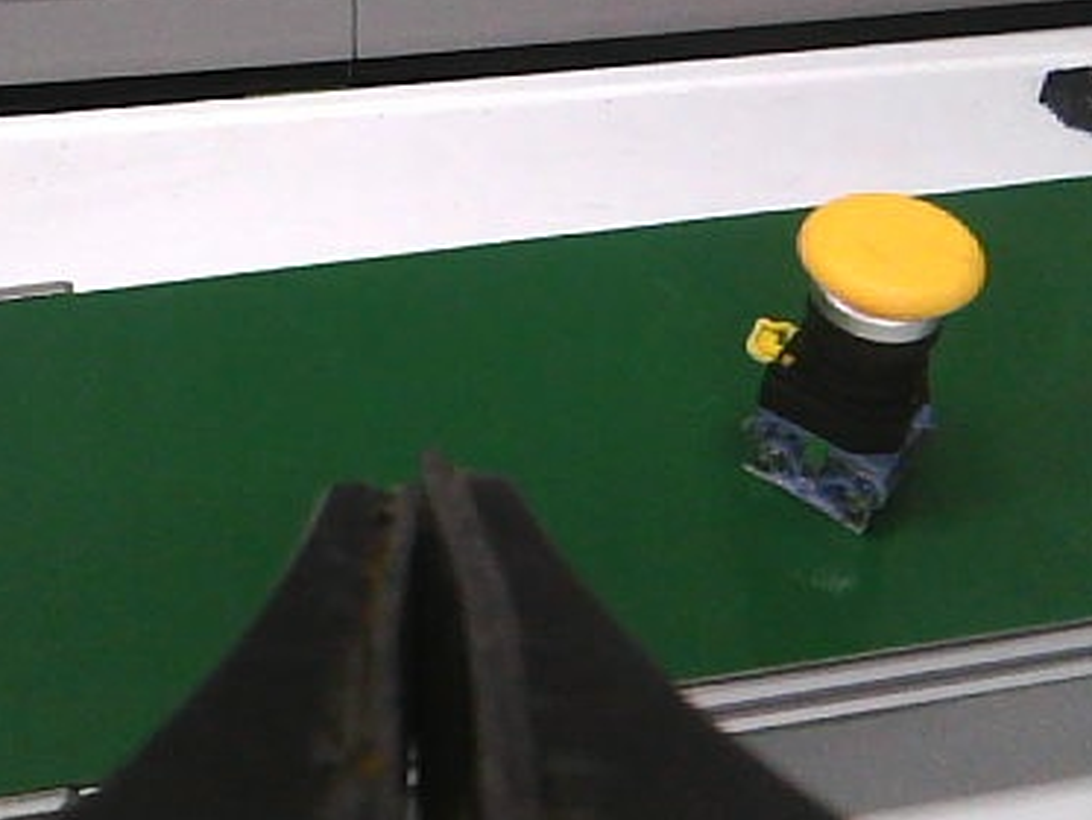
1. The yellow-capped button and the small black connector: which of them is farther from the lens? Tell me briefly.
Farther: the small black connector
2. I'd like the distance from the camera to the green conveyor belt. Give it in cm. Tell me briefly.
35.0 cm, roughly.
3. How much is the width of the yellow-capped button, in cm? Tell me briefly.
Around 3.8 cm across.
